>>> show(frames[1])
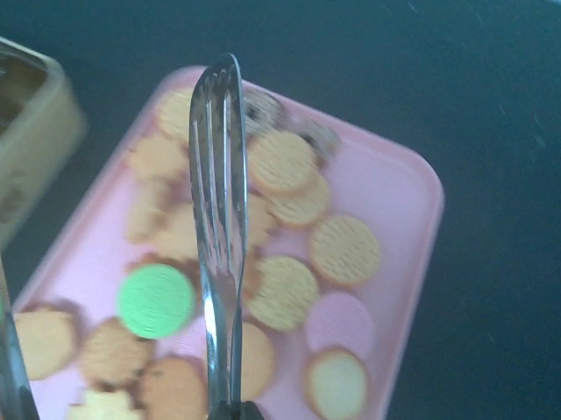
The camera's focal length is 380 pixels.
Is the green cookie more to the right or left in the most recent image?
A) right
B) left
B) left
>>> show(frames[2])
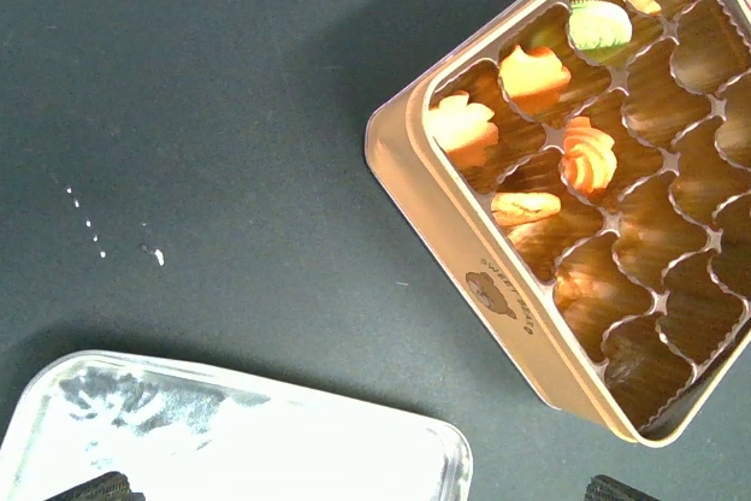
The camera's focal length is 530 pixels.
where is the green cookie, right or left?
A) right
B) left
A) right
